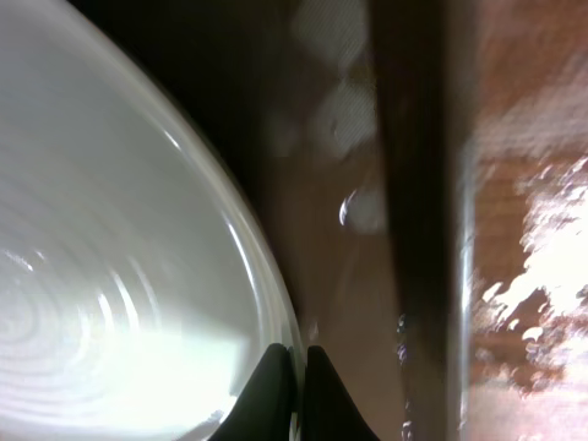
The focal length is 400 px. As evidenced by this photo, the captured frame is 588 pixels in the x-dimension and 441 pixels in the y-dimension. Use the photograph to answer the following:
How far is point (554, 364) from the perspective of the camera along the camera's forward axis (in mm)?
105

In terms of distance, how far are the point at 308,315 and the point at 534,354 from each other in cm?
6.0

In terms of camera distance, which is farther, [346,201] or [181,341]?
[181,341]

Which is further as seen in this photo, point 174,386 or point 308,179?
point 174,386

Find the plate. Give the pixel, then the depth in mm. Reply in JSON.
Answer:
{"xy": [53, 245], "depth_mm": 105}

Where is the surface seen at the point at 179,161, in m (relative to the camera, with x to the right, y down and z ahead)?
(-0.026, -0.013, 0.089)

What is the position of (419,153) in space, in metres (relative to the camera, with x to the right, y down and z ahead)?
(0.026, -0.014, 0.081)

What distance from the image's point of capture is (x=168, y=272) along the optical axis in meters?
0.10

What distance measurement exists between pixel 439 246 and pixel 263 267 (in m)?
0.04

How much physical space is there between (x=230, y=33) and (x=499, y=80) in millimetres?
51

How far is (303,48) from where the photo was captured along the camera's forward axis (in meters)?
0.07

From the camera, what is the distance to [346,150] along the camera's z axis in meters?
0.08

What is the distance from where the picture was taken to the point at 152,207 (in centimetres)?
9.6

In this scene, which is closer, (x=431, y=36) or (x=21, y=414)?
(x=431, y=36)

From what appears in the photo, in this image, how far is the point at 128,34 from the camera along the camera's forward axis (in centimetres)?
7.7

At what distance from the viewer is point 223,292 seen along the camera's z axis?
0.10 m

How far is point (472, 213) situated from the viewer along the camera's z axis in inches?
3.40
